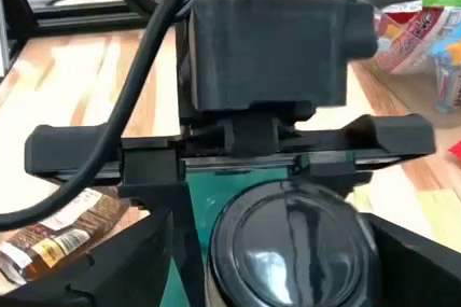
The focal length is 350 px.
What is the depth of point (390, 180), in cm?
34.5
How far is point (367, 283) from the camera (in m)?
0.083
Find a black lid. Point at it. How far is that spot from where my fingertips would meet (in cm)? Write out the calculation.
Where the fingertips would meet: pixel (266, 226), depth ≈ 10.9 cm
Black lid: pixel (295, 261), depth ≈ 8.4 cm
Forward = object depth - fingertip depth = 8.4 - 10.9 = -2.5 cm
Right of the fingertips ≈ 0.5 cm
Down from the fingertips ≈ 0.4 cm
Total distance = √(forward² + right² + down²) = √((-2.5)² + 0.5² + 0.4²) = 2.6 cm
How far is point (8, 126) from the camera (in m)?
0.435
